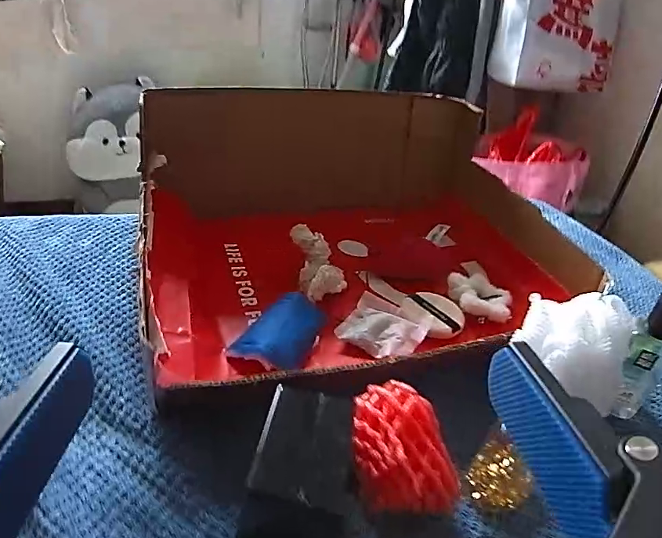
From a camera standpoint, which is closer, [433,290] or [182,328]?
[182,328]

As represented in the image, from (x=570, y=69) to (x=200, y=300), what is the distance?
1067mm

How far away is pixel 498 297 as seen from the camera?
0.42 m

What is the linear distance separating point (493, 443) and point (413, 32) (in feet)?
3.70

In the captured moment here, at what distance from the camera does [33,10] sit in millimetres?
1349

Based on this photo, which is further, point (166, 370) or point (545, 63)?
point (545, 63)

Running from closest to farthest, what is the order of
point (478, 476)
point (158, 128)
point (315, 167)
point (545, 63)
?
point (478, 476) → point (158, 128) → point (315, 167) → point (545, 63)

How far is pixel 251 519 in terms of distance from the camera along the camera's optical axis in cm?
19.4

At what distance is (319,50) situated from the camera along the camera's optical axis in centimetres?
178.3

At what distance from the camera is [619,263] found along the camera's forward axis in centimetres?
53.1

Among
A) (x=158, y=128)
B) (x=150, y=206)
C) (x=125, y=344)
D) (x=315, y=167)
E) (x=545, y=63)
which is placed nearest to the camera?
(x=125, y=344)

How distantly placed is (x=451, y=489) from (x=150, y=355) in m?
0.17

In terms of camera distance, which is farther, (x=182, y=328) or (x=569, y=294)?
(x=569, y=294)

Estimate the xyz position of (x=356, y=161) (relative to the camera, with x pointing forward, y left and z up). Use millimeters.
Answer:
(513, -29, 116)

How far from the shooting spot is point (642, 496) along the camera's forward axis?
2.27 inches

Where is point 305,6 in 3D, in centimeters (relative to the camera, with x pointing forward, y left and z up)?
(168.6, 8.5, 102.5)

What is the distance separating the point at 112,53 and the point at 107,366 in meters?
1.68

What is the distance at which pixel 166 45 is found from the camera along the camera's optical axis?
1618mm

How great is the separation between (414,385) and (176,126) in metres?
0.31

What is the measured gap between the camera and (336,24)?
173.2 cm

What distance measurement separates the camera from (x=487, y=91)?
1.14 meters

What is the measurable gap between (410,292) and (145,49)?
1.64 m

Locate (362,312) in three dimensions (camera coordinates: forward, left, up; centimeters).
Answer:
(37.8, -2.5, -3.4)
